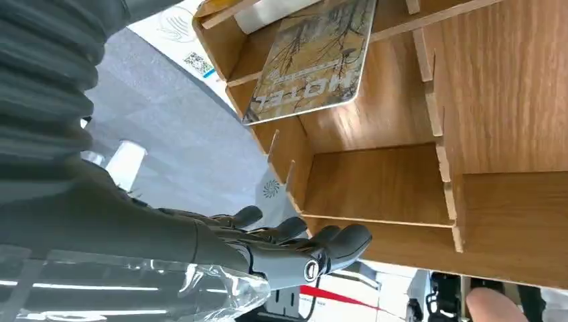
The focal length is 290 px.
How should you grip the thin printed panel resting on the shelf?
Gently, by its edges
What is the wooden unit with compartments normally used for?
It is used for storing or displaying things.
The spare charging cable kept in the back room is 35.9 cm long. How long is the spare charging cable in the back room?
35.9 cm
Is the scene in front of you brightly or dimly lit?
Brightly lit
Give me the depth of the card at pixel (313, 58).
The depth is 4.7 in.
